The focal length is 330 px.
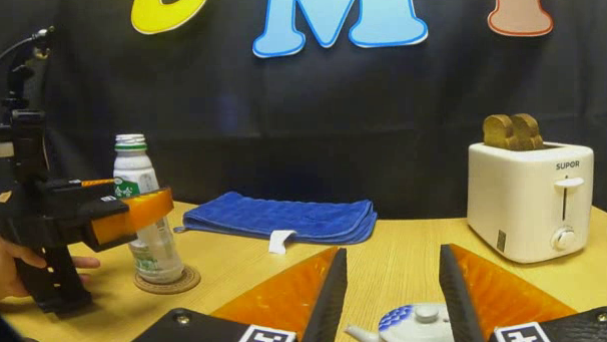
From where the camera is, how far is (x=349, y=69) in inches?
21.51

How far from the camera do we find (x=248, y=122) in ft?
2.065

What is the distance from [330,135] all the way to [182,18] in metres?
0.442

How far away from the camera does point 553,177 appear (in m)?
0.269

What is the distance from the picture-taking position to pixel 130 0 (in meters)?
0.651

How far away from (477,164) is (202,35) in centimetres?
61.5

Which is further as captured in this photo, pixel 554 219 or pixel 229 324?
pixel 554 219

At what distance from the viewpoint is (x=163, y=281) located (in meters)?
0.342

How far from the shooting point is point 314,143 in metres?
0.603

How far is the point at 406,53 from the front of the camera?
0.514 m

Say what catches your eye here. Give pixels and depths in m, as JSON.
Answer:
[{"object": "bottle", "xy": [160, 256], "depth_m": 0.341}]

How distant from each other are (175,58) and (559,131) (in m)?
0.839

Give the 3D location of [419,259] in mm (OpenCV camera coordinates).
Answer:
(149, 142, 401)

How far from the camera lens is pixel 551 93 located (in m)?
0.456

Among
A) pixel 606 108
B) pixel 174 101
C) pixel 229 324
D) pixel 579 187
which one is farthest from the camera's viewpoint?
pixel 174 101

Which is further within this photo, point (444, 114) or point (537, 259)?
point (444, 114)

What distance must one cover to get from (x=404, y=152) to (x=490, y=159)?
0.200 m

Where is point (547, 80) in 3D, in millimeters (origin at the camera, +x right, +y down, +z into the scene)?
(463, -182, 453)
